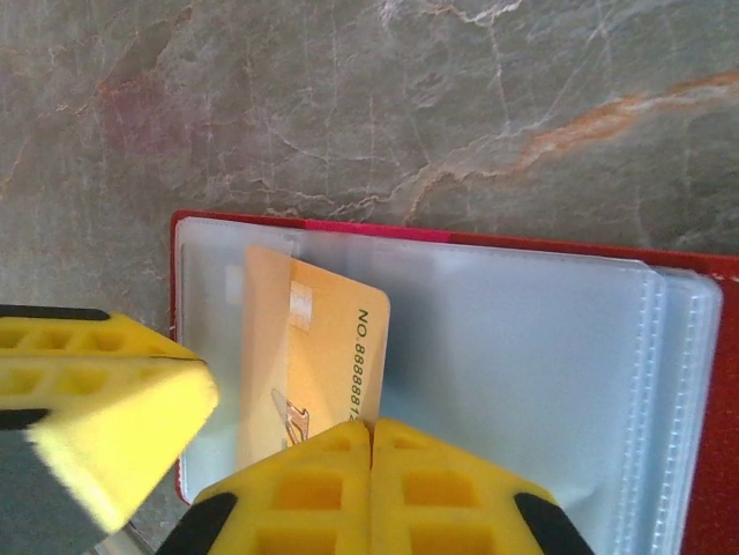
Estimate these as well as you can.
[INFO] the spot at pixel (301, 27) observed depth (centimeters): 12.1
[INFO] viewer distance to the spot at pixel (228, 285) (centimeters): 13.1
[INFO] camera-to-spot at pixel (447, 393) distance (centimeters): 9.2
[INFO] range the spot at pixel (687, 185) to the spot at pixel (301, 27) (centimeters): 10.0
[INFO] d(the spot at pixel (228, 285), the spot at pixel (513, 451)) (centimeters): 8.8
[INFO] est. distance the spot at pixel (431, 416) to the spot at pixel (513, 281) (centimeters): 3.4
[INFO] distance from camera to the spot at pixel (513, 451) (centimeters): 8.4
